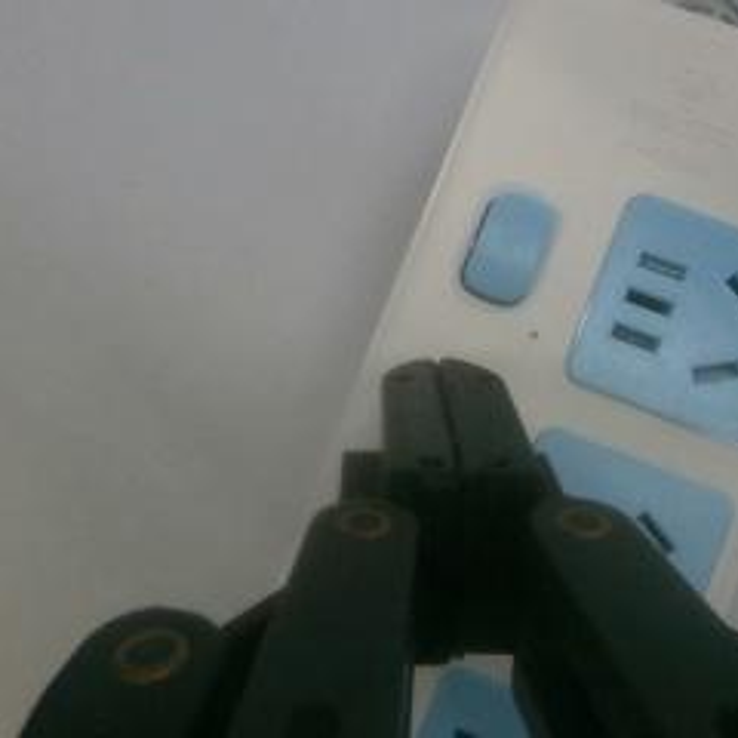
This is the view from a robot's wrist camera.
How wide should I open the fingers to get around the rounded light-blue switch at <515, 229>? Reply in plain English.
1.2 cm
Estimate the physical length of the rounded light-blue switch at <515, 229> from the picture. Reply in plain English.
Roughly 1.9 cm.
